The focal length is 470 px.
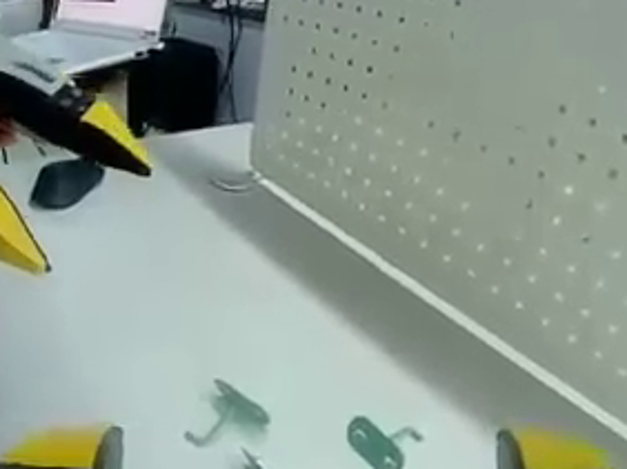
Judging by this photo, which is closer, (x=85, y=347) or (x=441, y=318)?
(x=85, y=347)

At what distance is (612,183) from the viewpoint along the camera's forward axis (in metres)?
0.27

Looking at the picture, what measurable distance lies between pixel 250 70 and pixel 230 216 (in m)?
2.14

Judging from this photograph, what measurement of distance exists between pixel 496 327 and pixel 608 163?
6.56 inches

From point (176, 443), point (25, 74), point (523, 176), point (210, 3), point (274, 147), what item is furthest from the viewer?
point (210, 3)

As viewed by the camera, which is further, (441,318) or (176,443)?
(441,318)

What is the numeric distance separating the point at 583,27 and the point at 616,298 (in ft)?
0.62

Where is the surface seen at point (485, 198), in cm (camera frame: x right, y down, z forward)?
(13.5, -2.7, 35.1)

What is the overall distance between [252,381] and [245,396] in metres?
0.03

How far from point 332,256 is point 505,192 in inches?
7.31

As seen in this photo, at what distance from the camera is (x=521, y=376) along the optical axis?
1.135 ft

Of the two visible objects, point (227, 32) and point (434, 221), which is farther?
point (227, 32)

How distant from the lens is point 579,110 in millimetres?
275

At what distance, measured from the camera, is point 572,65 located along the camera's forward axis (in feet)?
0.88

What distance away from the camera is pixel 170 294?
1.230 feet

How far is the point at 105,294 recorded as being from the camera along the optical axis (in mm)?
358

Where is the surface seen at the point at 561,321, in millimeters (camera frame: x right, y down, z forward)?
(190, 68, 322)

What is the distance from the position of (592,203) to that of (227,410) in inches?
11.07

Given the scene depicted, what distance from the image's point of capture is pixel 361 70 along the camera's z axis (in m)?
0.41

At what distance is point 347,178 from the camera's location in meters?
0.46

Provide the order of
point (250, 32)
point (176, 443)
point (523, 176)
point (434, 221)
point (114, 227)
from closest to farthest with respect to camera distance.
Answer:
1. point (176, 443)
2. point (523, 176)
3. point (434, 221)
4. point (114, 227)
5. point (250, 32)

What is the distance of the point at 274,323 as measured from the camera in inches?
14.44

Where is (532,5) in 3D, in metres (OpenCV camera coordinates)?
(0.155, -0.158, 0.275)
